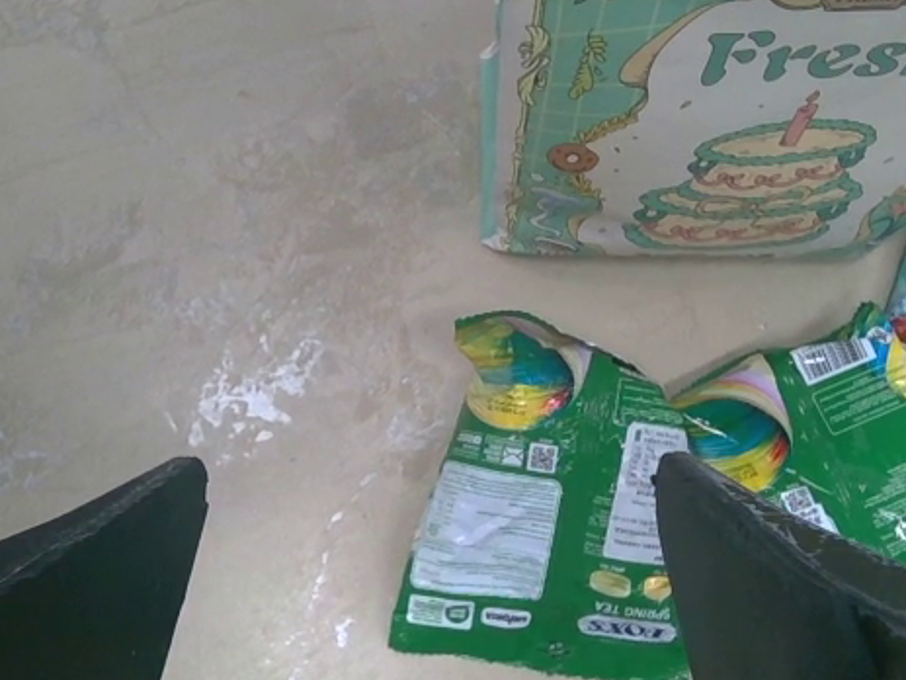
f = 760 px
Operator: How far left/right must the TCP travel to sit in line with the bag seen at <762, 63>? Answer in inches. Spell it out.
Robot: four inches to the right
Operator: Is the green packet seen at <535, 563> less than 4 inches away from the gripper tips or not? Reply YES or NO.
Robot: NO
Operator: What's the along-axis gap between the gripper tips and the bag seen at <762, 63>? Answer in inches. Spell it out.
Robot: five inches
